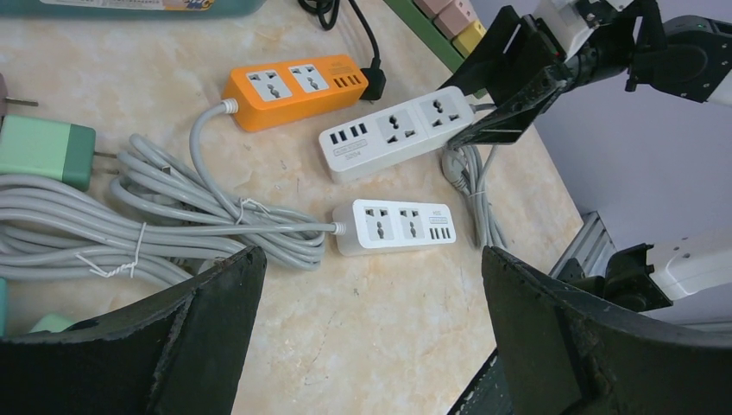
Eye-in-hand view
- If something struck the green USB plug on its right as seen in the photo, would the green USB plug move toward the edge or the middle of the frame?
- the edge
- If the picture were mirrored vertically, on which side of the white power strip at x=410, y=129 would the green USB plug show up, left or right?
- left
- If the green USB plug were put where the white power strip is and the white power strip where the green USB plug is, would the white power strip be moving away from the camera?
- no
